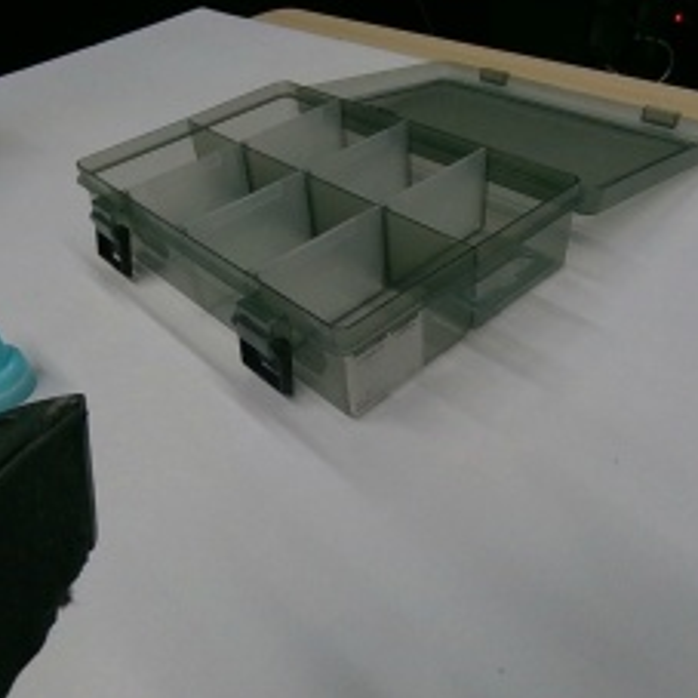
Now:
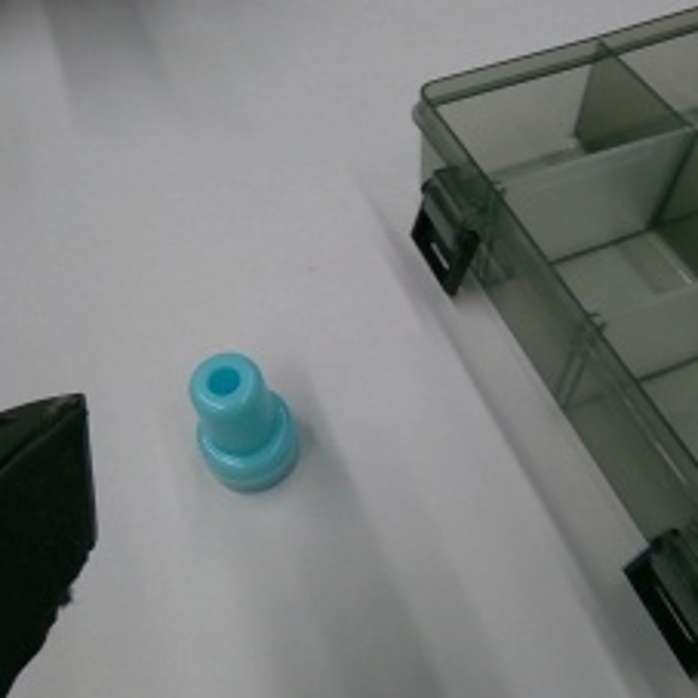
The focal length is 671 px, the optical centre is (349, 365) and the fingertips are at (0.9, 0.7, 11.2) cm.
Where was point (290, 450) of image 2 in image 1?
[24, 372]
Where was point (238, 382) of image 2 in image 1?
out of view
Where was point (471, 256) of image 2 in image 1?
[129, 244]
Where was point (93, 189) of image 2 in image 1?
out of view
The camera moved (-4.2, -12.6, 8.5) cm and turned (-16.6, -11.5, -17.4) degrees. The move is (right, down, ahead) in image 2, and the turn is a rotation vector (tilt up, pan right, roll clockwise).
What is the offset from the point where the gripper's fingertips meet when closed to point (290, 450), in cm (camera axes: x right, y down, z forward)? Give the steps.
Same point in image 1: (24, 372)
Lens distortion: small
Corrected for the turn = (24, 372) rotated by (16.6, 11.5, 17.4) degrees = (204, 103)
Disparity in y = 103 - 450 = -347 px
Pixels from centre = 103 - 365 = -262 px
Depth = (focal length · move down - pixels from centre · move ahead) / disparity = (671 · (-12.6) - (-262) · 8.5) / (-347) = (-8454.6 - (-2227)) / (-347) = -6227.6 / (-347) = 17.9 cm
Right of the camera = (x - centre x) · depth / focal length = (290 - 349) · 17.9 / 671 = -1.6 cm
Down from the camera = (y - centre y) · depth / focal length = (450 - 365) · 17.9 / 671 = 2.3 cm
From the fingertips = (right, down, depth) - fingertips = (-1.6, 2.3, 17.9) - (0.9, 0.7, 11.2) = (-2.5, 1.6, 6.7) cm
Between the fingers? no
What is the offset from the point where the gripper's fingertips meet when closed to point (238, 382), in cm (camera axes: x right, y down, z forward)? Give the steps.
Same point in image 1: out of view, so can't triangulate
Estimated depth ≈ 16.3 cm
Right of the camera = (x - centre x) · depth / focal length = (238 - 349) · 16.3 / 671 = -2.7 cm
Down from the camera = (y - centre y) · depth / focal length = (382 - 365) · 16.3 / 671 = 0.4 cm
From the fingertips = (right, down, depth) - fingertips = (-2.7, 0.4, 16.3) - (0.9, 0.7, 11.2) = (-3.6, -0.3, 5.1) cm
Between the fingers? no
